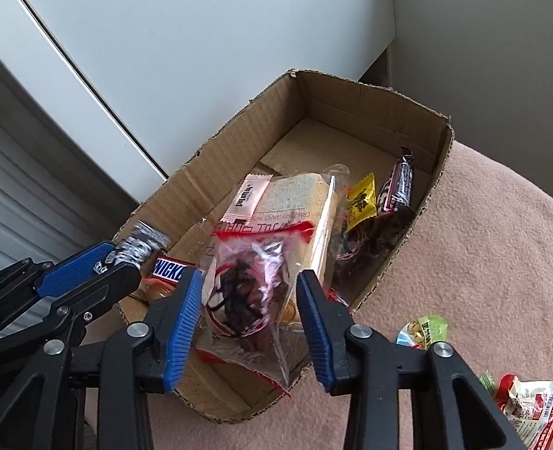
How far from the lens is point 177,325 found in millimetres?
82

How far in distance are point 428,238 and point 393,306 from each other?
0.199ft

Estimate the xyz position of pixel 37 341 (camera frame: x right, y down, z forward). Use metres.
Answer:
(-0.103, 0.055, 0.085)

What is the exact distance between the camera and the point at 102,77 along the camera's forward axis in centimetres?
17.3

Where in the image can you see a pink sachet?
(252, 197)

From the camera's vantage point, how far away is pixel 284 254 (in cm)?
16.1

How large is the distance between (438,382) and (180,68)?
0.282m

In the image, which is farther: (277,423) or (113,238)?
(113,238)

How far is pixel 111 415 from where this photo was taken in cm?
4.4

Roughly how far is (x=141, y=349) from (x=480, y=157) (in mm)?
295

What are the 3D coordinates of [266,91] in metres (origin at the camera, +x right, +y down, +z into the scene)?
(-0.007, -0.120, 0.238)

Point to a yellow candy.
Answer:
(363, 195)

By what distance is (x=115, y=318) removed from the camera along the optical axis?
0.234 metres

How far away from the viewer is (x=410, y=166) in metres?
0.189

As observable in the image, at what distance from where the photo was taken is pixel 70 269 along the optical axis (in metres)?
0.134

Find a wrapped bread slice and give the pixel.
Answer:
(305, 197)

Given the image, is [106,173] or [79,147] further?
[106,173]

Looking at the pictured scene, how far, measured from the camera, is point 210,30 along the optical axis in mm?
224

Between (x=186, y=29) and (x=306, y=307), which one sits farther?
(x=186, y=29)

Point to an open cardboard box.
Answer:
(431, 169)

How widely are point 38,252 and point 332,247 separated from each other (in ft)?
1.294
